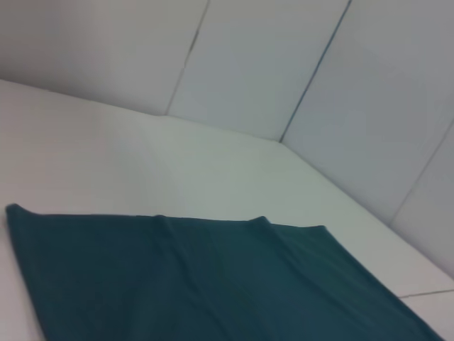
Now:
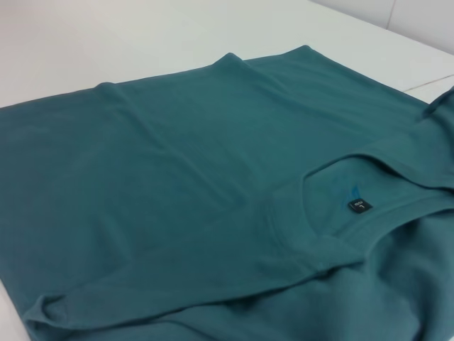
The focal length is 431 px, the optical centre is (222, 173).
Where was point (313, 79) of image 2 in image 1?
[327, 262]
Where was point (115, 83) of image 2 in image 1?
[166, 216]
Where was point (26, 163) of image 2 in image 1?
[91, 280]
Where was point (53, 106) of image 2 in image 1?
[116, 226]
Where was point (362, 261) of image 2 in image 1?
out of view
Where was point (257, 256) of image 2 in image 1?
out of view
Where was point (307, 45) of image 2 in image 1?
[324, 226]
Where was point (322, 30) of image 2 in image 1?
[335, 212]
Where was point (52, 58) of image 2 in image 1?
[118, 176]
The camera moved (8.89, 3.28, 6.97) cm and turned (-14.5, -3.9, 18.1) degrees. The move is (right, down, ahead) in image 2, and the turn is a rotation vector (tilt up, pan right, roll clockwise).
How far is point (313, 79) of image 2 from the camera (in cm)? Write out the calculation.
Match in image 1: (327, 262)
Lens distortion: small
Corrected for the turn = (327, 262) rotated by (14.5, 3.9, -18.1) degrees = (363, 112)
Disparity in x = 363 − 313 = 50 px
Pixels from centre = 363 − 222 = 141 px
Depth = (focal length × move right − pixels from centre × move ahead) ÷ disparity = (431 × 8.89 − 141 × 6.97) ÷ 50 = (3831.59 − 982.77) ÷ 50 = 2848.82 ÷ 50 = 57.0 cm
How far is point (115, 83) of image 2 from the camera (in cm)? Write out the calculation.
Match in image 1: (166, 216)
Lens distortion: small
Corrected for the turn = (166, 216) rotated by (14.5, 3.9, -18.1) degrees = (194, 119)
Disparity in x = 194 − 115 = 79 px
Pixels from centre = 194 − 222 = -28 px
Depth = (focal length × move right − pixels from centre × move ahead) ÷ disparity = (431 × 8.89 − (-28) × 6.97) ÷ 79 = (3831.59 − (-195.16)) ÷ 79 = 4026.75 ÷ 79 = 51.0 cm
